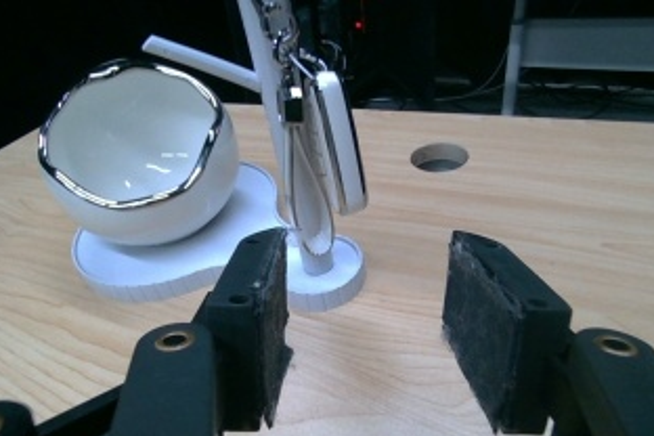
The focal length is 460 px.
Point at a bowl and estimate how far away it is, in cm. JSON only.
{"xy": [137, 147], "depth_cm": 36.2}
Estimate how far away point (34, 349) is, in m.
0.30
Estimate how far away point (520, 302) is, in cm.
7.5
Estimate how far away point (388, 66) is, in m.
1.95
